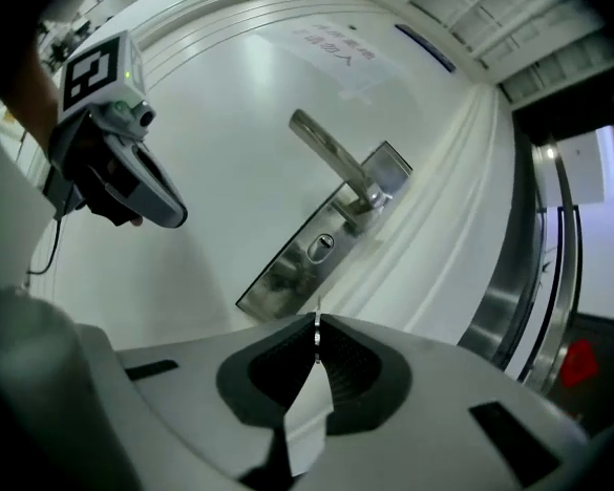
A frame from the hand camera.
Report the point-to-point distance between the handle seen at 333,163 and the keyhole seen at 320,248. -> 10cm
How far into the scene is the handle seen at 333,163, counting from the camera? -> 15cm
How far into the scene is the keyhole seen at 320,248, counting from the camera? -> 20cm
